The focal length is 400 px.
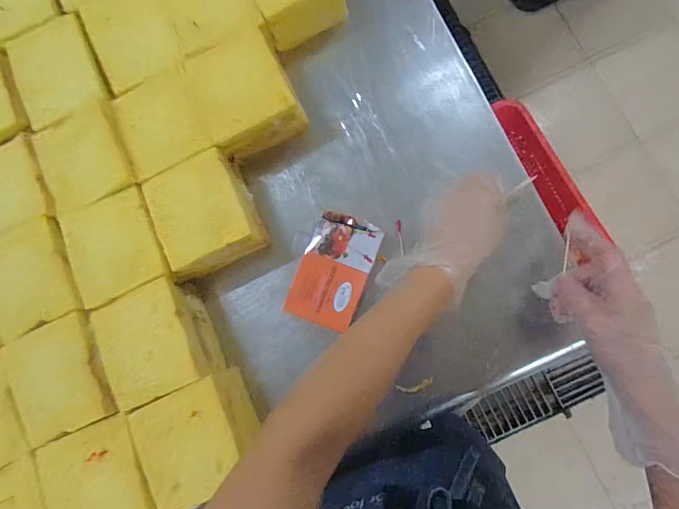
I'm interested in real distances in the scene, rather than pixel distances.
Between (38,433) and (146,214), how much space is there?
0.727 feet

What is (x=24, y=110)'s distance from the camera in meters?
0.427

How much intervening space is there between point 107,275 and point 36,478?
18.9 cm

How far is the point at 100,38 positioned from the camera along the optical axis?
427 millimetres

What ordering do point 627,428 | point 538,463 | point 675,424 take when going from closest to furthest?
1. point 675,424
2. point 627,428
3. point 538,463

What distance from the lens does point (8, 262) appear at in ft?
1.314

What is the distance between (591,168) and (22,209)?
1423 millimetres

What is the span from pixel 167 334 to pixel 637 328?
38.7 cm

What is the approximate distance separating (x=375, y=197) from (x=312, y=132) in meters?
0.104

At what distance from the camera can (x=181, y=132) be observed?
40.4cm

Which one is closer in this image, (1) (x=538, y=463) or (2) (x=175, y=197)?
(2) (x=175, y=197)

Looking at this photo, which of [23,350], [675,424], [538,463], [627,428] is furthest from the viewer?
[538,463]

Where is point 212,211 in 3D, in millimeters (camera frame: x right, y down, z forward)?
(-122, -42, 390)

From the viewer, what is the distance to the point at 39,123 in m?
0.428

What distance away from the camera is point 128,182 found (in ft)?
1.338

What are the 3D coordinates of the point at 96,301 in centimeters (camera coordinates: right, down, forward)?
(-23.1, 4.5, 39.2)

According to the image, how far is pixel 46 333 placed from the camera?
39.2cm

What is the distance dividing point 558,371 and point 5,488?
1.727ft

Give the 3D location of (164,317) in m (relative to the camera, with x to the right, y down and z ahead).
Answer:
(-0.161, 0.058, 0.377)

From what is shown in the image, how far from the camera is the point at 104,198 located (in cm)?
40.4

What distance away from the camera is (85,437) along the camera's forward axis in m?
0.371

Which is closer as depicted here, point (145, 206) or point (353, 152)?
point (145, 206)

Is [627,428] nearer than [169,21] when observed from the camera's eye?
Yes
